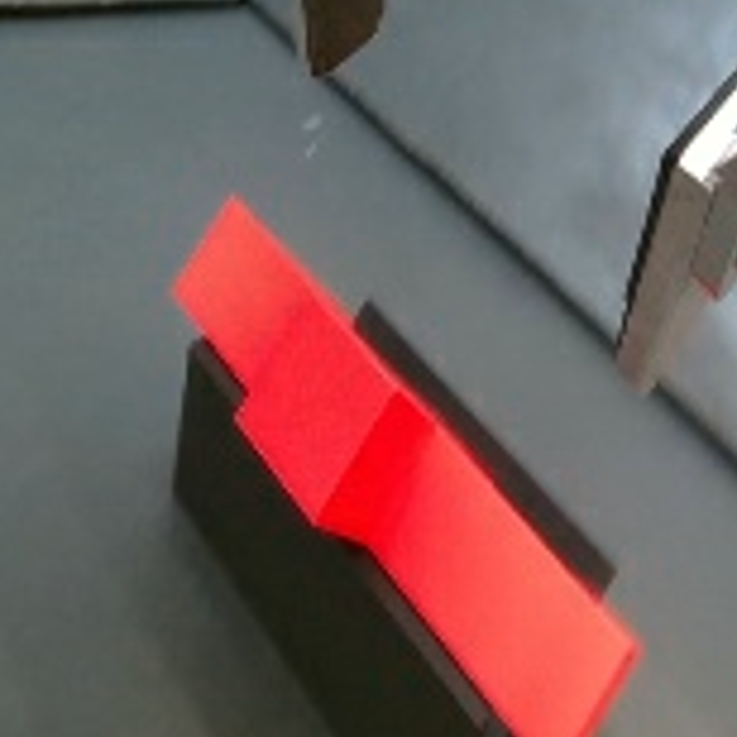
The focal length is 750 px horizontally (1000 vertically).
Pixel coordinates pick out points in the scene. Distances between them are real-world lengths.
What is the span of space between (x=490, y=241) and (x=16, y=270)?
0.807 ft

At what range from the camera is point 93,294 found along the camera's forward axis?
0.31 metres

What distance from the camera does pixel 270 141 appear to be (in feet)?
1.41

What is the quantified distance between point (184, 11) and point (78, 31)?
81 millimetres

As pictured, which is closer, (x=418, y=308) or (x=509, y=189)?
(x=418, y=308)

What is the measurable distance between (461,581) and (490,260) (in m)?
0.25

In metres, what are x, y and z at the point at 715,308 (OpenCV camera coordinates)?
(0.180, -0.023, 0.375)

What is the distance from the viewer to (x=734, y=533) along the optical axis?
32.8cm

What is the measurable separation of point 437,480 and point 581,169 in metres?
0.27

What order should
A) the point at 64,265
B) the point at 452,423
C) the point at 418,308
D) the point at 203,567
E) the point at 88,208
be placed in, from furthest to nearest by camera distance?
the point at 418,308 > the point at 88,208 > the point at 64,265 > the point at 452,423 > the point at 203,567

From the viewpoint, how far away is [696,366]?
37.1cm

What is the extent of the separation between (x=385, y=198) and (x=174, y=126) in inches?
4.65

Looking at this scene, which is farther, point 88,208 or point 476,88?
point 476,88

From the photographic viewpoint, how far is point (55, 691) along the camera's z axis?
21.1cm

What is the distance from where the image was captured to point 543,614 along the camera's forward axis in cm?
18.0

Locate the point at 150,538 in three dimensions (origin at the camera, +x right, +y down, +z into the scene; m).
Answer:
(-0.069, 0.041, 0.249)

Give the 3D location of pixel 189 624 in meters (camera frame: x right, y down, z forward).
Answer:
(-0.053, 0.058, 0.234)

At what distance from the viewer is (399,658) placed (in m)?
0.19

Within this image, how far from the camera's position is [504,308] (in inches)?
15.45

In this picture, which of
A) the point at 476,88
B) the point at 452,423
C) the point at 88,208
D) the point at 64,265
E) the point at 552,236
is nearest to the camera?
the point at 452,423

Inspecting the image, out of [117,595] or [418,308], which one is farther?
[418,308]

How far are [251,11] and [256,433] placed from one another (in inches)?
16.35

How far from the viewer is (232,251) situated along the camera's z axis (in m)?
0.24
